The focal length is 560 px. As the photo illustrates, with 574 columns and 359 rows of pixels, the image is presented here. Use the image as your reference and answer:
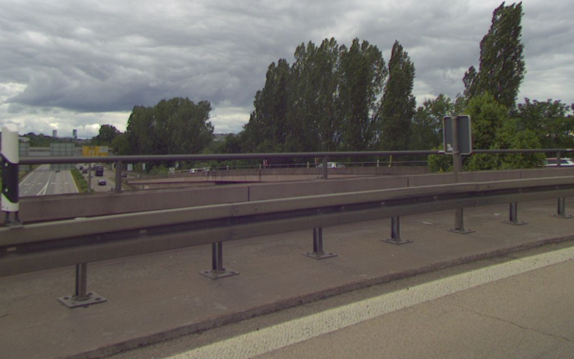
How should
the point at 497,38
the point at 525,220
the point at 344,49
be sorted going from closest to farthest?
the point at 525,220, the point at 497,38, the point at 344,49

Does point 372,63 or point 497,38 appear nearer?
point 497,38

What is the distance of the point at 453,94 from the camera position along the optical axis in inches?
2689

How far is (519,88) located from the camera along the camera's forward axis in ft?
178

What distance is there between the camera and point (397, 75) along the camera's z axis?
64.1 metres

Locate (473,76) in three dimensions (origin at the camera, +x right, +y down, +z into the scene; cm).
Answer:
(1858, -1008, 5706)

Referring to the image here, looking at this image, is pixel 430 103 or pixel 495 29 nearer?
pixel 495 29

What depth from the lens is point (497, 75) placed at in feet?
178

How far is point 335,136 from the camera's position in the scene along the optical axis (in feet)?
260

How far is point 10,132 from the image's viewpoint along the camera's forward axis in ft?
11.4

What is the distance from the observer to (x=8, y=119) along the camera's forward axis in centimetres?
350

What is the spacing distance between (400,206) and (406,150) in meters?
2.21

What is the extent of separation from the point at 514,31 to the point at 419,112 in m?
15.4

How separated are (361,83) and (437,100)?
9913 mm

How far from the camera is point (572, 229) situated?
7.99m

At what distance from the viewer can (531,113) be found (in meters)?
57.0

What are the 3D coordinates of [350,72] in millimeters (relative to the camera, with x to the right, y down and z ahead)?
(8635, -14150, 76354)

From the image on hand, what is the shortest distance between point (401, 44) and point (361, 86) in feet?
23.8

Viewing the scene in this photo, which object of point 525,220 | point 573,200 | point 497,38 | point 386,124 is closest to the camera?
point 525,220

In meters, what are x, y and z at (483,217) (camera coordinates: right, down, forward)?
(2.96, 0.53, 8.84)

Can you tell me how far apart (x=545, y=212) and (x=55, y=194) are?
7.75 m

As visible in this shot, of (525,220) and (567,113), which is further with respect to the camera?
(567,113)

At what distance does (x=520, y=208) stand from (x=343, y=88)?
67716mm
